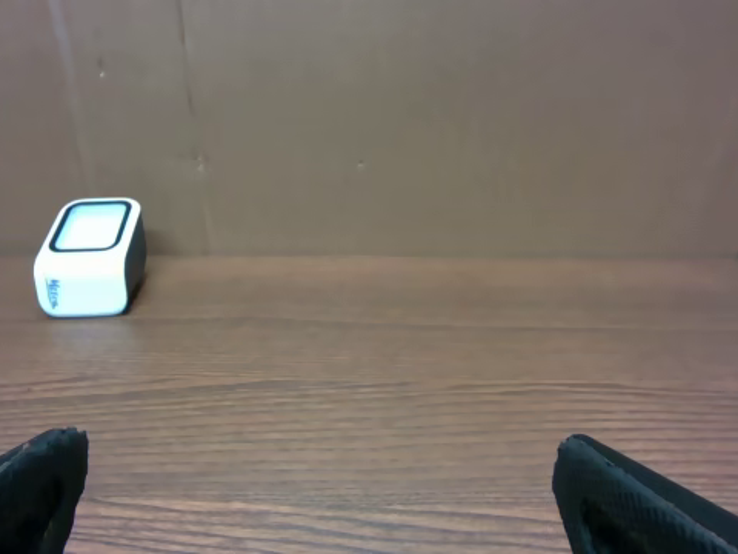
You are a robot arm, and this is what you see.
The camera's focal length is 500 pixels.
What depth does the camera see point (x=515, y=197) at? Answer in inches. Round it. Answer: I'd estimate 24 inches.
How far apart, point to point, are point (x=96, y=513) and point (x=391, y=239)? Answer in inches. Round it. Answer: Close to 17 inches.
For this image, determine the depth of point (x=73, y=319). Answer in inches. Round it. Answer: 19 inches from the camera.
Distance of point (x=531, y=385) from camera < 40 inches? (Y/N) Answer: Y
